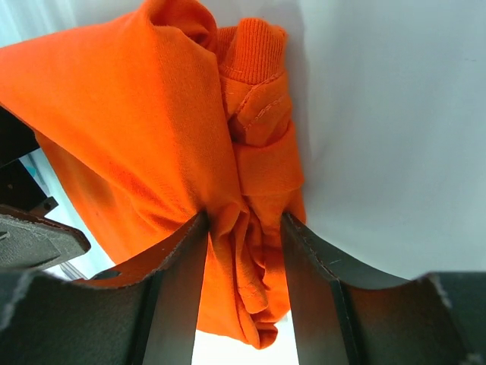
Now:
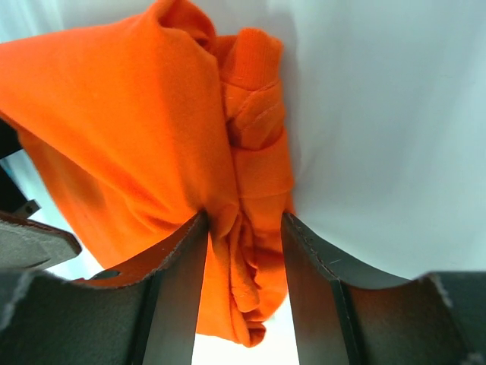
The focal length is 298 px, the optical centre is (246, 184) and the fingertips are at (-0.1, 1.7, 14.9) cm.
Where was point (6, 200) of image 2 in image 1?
[25, 197]
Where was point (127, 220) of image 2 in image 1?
[134, 219]
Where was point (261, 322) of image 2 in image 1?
[272, 323]
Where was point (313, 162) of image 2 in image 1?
[321, 160]
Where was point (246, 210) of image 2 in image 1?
[254, 207]
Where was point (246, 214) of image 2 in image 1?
[254, 212]
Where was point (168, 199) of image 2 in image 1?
[171, 199]
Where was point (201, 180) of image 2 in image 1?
[202, 179]
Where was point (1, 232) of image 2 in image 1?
[13, 228]
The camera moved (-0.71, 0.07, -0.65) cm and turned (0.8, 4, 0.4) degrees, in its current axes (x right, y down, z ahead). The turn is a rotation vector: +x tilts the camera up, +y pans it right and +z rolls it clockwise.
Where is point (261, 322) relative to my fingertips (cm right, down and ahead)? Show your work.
Same point in image 1: (272, 323)
Lens distortion: small
With the camera's turn undone = (272, 323) rotated by (-0.8, -4, -0.4) degrees = (252, 327)
Parallax in x = 252 - 261 = -9 px, too small to triangulate
Depth by eye ≈ 19.3 cm
Right of the camera = (x - centre x) · depth / focal length = (261 - 246) · 19.3 / 298 = 1.0 cm
Down from the camera = (y - centre y) · depth / focal length = (322 - 184) · 19.3 / 298 = 8.9 cm
Offset = (right, down, depth) - fingertips = (1.0, 8.9, 19.3) - (-0.1, 1.7, 14.9) = (1.1, 7.2, 4.4) cm
If I closed now, would that point be between the fingertips? no
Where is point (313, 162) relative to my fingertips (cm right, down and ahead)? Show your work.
Same point in image 1: (321, 160)
Lens distortion: small
With the camera's turn undone = (321, 160) rotated by (-0.8, -4, -0.4) degrees = (299, 164)
Parallax in x = 299 - 313 = -14 px
Pixels from centre = 299 - 246 = 53 px
Depth = (focal length · move right - pixels from centre · move ahead) / parallax = (298 · (-0.71) - 53 · (-0.65)) / (-14) = (-211.58 - (-34.45)) / (-14) = -177.13 / (-14) = 12.7 cm
Right of the camera = (x - centre x) · depth / focal length = (313 - 246) · 12.7 / 298 = 2.9 cm
Down from the camera = (y - centre y) · depth / focal length = (162 - 184) · 12.7 / 298 = -0.9 cm
Offset = (right, down, depth) - fingertips = (2.9, -0.9, 12.7) - (-0.1, 1.7, 14.9) = (3.0, -2.6, -2.2) cm
If I closed now, would that point be between the fingertips? no
